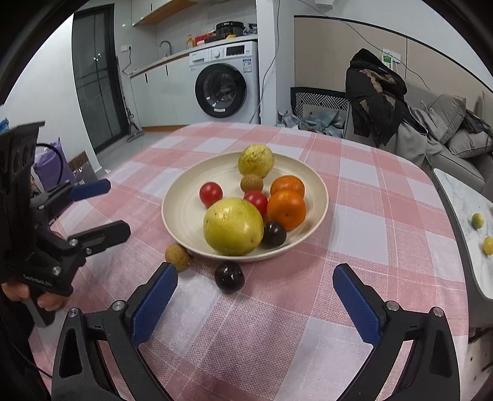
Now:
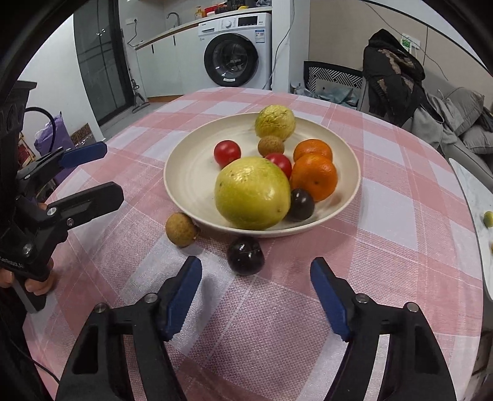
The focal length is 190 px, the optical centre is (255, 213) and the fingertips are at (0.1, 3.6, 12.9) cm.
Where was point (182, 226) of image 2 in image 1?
[178, 254]
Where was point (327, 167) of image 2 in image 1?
[295, 200]
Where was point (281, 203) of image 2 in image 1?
[254, 235]
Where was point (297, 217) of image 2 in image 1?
[271, 244]
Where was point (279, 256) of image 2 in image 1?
[259, 276]
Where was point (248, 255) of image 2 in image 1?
[230, 276]
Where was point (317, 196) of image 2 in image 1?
[288, 226]
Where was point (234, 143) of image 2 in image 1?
[216, 185]
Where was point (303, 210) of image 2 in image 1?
[276, 238]
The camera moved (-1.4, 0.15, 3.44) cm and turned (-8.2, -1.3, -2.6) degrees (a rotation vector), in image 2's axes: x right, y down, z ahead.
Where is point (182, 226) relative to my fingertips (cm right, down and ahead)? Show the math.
Same point in image 1: (178, 254)
Lens distortion: small
Corrected for the turn = (178, 254) rotated by (8.2, 1.3, 2.6) degrees = (183, 223)
Parallax in y = 223 - 226 = -3 px, too small to triangulate
Estimated depth: about 13.5 cm
Right of the camera: about -5.5 cm
Down from the camera: about 1.0 cm
Offset = (right, down, depth) - fingertips = (-5.5, 1.0, 13.5) - (0.1, 3.6, 12.9) = (-5.6, -2.6, 0.6) cm
Would closing now pinch that exact spot? no
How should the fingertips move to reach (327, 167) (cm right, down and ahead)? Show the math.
Same point in image 1: (295, 200)
Lens distortion: too large to triangulate
Estimated depth: about 14.4 cm
Right of the camera: about 5.9 cm
Down from the camera: about -3.8 cm
Offset = (right, down, depth) - fingertips = (5.9, -3.8, 14.4) - (0.1, 3.6, 12.9) = (5.8, -7.4, 1.5) cm
Would closing now pinch that exact spot? no
